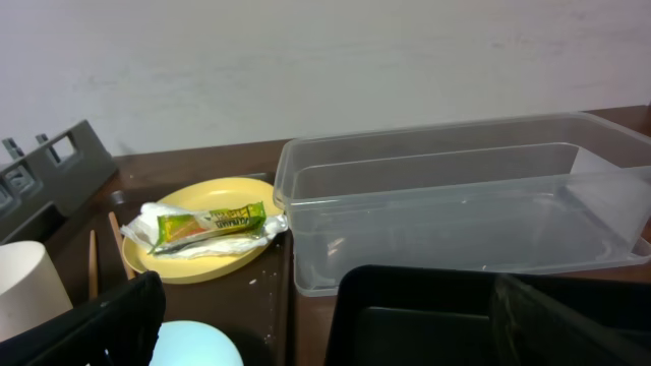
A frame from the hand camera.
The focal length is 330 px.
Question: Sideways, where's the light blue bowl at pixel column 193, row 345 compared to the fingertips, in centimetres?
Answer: left: 9.7 cm

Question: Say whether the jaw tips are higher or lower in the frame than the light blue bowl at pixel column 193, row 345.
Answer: higher

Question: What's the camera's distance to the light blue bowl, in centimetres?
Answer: 24.6 cm

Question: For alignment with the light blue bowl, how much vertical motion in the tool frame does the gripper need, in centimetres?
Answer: down: 14.3 cm

